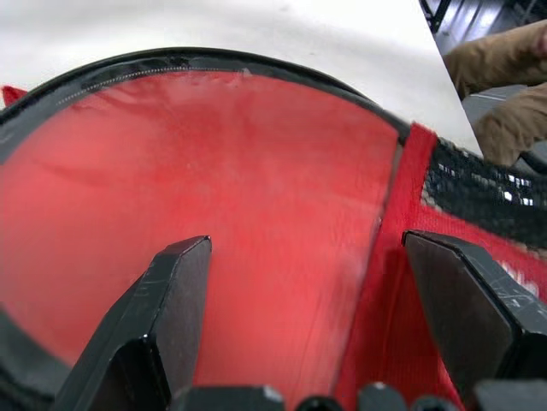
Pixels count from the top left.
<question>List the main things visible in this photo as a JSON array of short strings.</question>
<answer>["red item with black edging", "red strip of fabric", "black sparkly material", "white tabletop", "black gripper fingers", "person's legs in brown trousers"]</answer>
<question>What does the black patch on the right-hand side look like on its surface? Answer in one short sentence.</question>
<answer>It is covered in small shiny flecks that look like sequins.</answer>
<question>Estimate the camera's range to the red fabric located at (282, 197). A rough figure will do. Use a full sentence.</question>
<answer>The range from the camera to the red fabric located at (282, 197) is 13 centimeters.</answer>
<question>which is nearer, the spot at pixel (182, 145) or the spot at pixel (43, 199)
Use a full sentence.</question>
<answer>Weighing the spot at pixel (182, 145) against the spot at pixel (43, 199) for camera distance, the nearer is the spot at pixel (43, 199).</answer>
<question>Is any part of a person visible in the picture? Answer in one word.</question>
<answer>Yes</answer>
